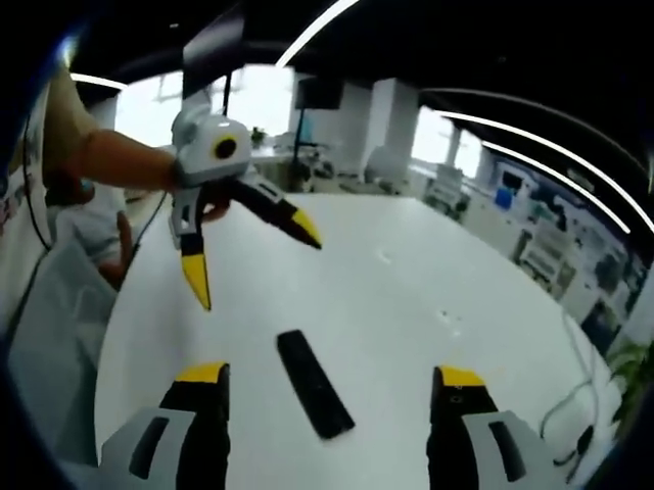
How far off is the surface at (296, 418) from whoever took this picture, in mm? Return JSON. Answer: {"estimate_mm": 190}
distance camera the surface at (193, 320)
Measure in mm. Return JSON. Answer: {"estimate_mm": 272}
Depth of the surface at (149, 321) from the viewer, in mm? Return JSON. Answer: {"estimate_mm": 244}
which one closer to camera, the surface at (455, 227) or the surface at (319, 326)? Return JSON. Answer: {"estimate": "surface at (319, 326)"}
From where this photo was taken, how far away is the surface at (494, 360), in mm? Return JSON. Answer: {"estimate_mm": 271}
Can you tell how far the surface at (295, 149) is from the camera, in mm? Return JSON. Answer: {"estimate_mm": 1753}
